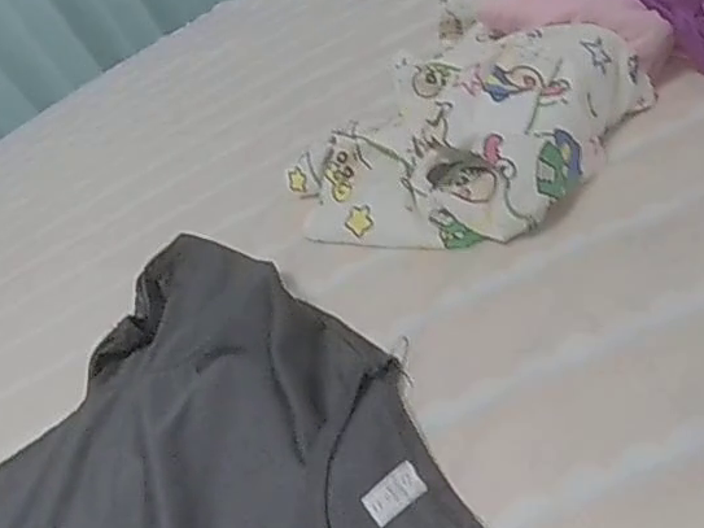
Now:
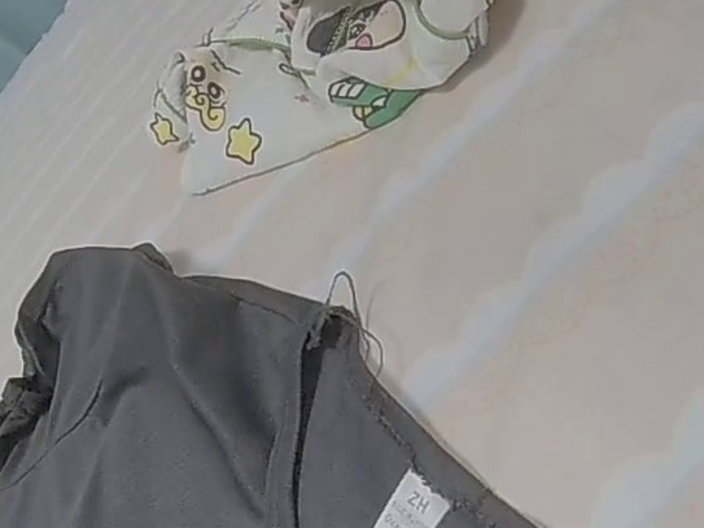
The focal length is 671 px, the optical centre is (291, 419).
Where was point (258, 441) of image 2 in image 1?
[315, 419]
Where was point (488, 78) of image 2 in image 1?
[531, 247]
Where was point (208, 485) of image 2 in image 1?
[272, 436]
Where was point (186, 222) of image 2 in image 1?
[297, 255]
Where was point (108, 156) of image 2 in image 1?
[236, 172]
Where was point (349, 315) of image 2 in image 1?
[399, 364]
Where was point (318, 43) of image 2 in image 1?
[433, 176]
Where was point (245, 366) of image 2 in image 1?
[318, 370]
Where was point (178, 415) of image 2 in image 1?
[261, 384]
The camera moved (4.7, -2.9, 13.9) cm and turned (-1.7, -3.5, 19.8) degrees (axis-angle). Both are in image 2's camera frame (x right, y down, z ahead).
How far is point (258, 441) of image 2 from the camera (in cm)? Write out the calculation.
In image 1: (315, 419)
Lens distortion: small
Corrected for the turn = (315, 419) rotated by (1.7, 3.5, -19.8) degrees = (351, 384)
Shift in x = 351 − 258 = 93 px
Pixels from centre = 351 − 291 = 60 px
Depth = (focal length × move right − pixels from centre × move ahead) / shift = (671 × 4.7 − 60 × 13.9) / 93 = (3153.7 − 834) / 93 = 2319.7 / 93 = 24.9 cm
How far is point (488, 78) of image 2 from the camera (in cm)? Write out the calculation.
In image 1: (531, 247)
Lens distortion: too large to triangulate
Depth by eye ≈ 25.3 cm
